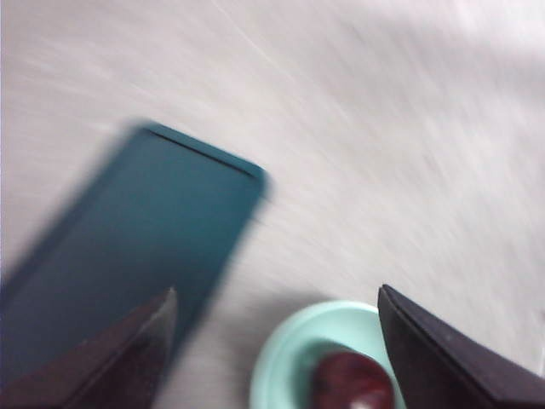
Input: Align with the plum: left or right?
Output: Right
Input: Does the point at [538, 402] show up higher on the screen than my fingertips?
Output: No
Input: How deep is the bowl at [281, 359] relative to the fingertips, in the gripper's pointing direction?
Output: Roughly 11.3 cm
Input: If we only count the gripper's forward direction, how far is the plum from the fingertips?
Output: Roughly 8.7 cm
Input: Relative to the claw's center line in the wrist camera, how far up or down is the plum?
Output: 12.1 cm down
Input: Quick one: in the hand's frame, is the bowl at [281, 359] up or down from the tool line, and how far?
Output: 12.6 cm down
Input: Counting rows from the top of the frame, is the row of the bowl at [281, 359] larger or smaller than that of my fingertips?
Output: Larger
